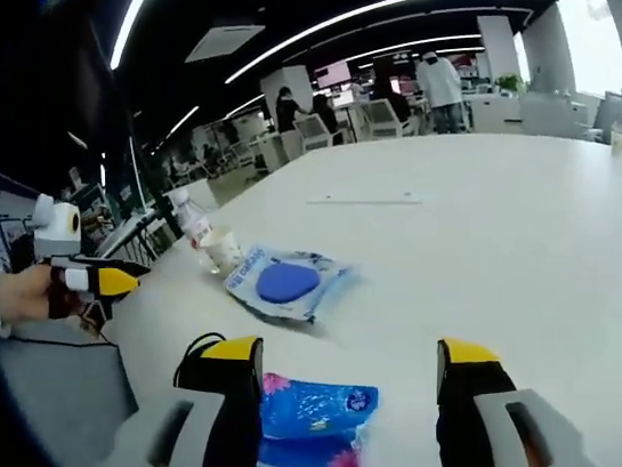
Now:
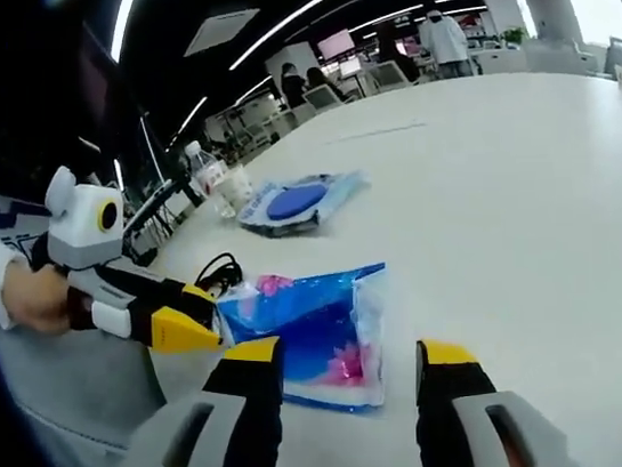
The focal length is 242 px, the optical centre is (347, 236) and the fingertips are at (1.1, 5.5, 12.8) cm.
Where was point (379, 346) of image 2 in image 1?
[371, 458]
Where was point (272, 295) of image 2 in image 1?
[271, 394]
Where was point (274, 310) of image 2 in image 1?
[274, 412]
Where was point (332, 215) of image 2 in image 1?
[327, 312]
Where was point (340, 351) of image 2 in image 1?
[337, 455]
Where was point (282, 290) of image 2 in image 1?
[280, 392]
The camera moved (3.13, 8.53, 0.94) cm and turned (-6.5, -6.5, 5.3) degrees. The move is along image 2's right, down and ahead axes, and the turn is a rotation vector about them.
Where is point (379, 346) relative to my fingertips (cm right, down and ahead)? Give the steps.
Match in image 1: (371, 458)
Lens distortion: too large to triangulate
Estimated depth ≈ 13.2 cm
Right of the camera ≈ 1.9 cm
Down from the camera ≈ 6.5 cm
Offset = (right, down, depth) - fingertips = (1.9, 6.5, 13.2) - (1.1, 5.5, 12.8) = (0.8, 1.0, 0.4) cm
Between the fingers? yes
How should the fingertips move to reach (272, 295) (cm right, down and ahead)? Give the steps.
Match in image 1: (271, 394)
Lens distortion: too large to triangulate
Estimated depth ≈ 19.1 cm
Right of the camera ≈ -6.3 cm
Down from the camera ≈ 4.9 cm
Offset = (right, down, depth) - fingertips = (-6.3, 4.9, 19.1) - (1.1, 5.5, 12.8) = (-7.4, -0.6, 6.3) cm
Between the fingers? no
